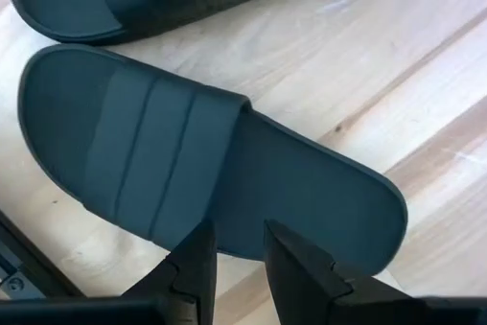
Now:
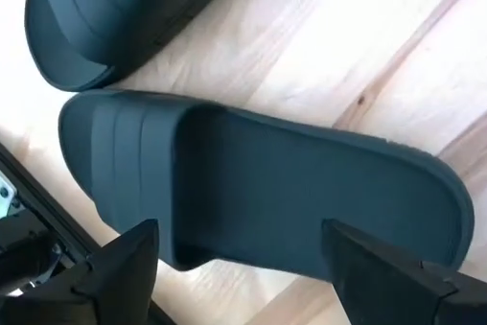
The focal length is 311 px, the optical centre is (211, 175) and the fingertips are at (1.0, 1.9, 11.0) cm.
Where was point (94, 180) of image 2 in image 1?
[92, 156]
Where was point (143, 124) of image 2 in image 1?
[191, 109]
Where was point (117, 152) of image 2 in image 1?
[145, 131]
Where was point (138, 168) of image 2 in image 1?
[174, 152]
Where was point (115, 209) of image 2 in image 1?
[118, 193]
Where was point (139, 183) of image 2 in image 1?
[170, 169]
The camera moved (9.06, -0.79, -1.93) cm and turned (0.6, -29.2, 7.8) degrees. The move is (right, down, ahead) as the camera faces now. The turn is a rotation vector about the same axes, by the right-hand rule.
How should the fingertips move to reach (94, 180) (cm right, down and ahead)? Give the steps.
Same point in image 1: (92, 156)
Lens distortion: small
With the camera's turn undone = (92, 156) rotated by (-0.6, 29.2, -7.8) degrees = (255, 165)
Shift in x = 255 - 94 = 161 px
Pixels from centre = 255 - 211 = 44 px
Depth = (focal length * move right - pixels from centre * move ahead) / shift = (311 * 9.06 - 44 * (-1.93)) / 161 = (2817.66 - (-84.92)) / 161 = 2902.58 / 161 = 18.0 cm
Right of the camera = (x - centre x) * depth / focal length = (94 - 211) * 18.0 / 311 = -6.8 cm
Down from the camera = (y - centre y) * depth / focal length = (180 - 175) * 18.0 / 311 = 0.3 cm
Offset = (right, down, depth) - fingertips = (-6.8, 0.3, 18.0) - (1.0, 1.9, 11.0) = (-7.8, -1.6, 7.0) cm
Would the fingertips close on that exact spot? no
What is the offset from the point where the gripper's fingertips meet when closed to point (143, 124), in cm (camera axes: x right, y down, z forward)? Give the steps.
Same point in image 1: (191, 109)
Lens distortion: small
With the camera's turn undone = (191, 109) rotated by (-0.6, 29.2, -7.8) degrees = (349, 98)
Shift in x = 349 - 143 = 206 px
Pixels from centre = 349 - 211 = 138 px
Depth = (focal length * move right - pixels from centre * move ahead) / shift = (311 * 9.06 - 138 * (-1.93)) / 206 = (2817.66 - (-266.34)) / 206 = 3084 / 206 = 15.0 cm
Right of the camera = (x - centre x) * depth / focal length = (143 - 211) * 15.0 / 311 = -3.3 cm
Down from the camera = (y - centre y) * depth / focal length = (124 - 175) * 15.0 / 311 = -2.5 cm
Offset = (right, down, depth) - fingertips = (-3.3, -2.5, 15.0) - (1.0, 1.9, 11.0) = (-4.3, -4.4, 4.0) cm
Would the fingertips close on that exact spot? no
